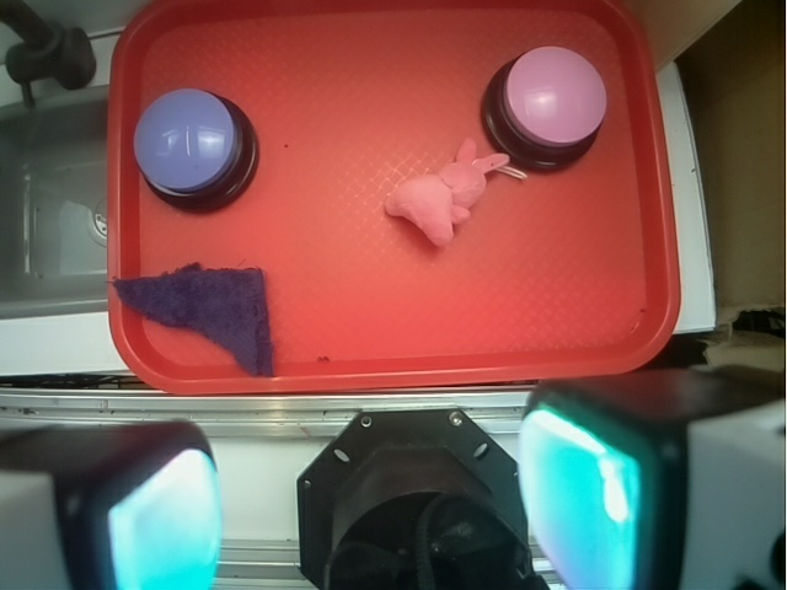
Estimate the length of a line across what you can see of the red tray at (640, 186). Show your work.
Actual span: about 40.9 cm
Edges: (108, 197), (672, 197)
Apparent span = 672 - 108 = 564 px
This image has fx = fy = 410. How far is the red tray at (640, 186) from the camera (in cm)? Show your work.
Depth = focal length * actual span / apparent span = 410 * 40.9 / 564 = 29.7 cm
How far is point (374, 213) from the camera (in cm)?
29.3
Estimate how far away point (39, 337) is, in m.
0.285
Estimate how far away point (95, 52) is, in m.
0.298
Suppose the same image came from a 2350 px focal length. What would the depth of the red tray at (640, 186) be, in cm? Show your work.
Depth = focal length * actual span / apparent span = 2350 * 40.9 / 564 = 170.4 cm
